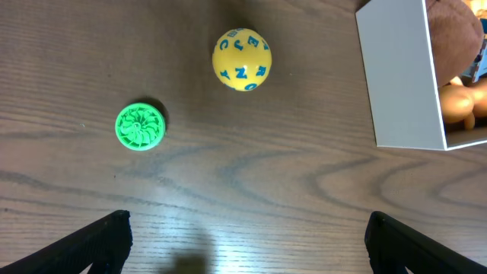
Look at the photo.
(1) If a divider were set up midway between the green disc and the ball, which compartment would the green disc end up in, from the camera's view: right or left?
Solution: left
(2) Scanning the photo from top to bottom, which of the green disc or the ball would you reach last?
Solution: the green disc
(3) Suppose another picture is butted against this photo's right edge. Is the green disc nearer that shared border than the opposite edge?
Solution: no
(4) Pushing a blind up over this picture from the bottom, which disappears first: the green disc or the ball?
Solution: the green disc
